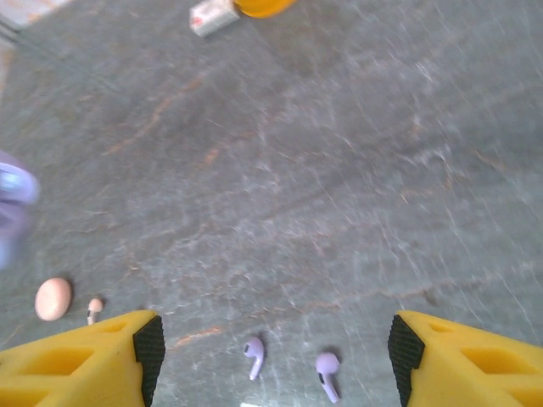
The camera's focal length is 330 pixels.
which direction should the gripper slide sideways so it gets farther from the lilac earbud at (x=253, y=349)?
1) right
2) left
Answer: 1) right
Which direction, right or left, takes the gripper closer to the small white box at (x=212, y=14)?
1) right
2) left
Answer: 2) left
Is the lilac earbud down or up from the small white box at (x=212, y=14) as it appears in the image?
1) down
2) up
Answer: 1) down
